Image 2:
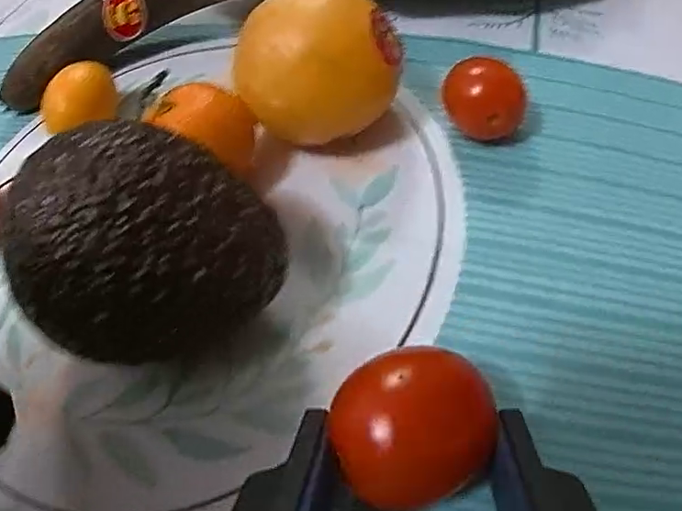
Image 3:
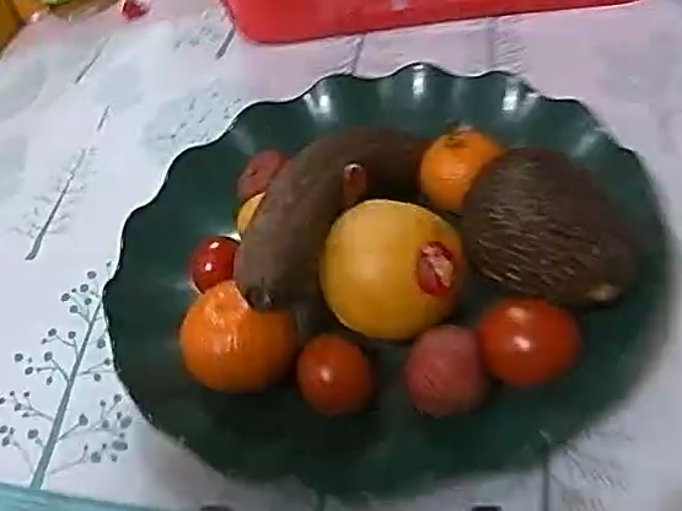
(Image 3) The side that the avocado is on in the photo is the right.
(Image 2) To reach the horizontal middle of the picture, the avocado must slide right.
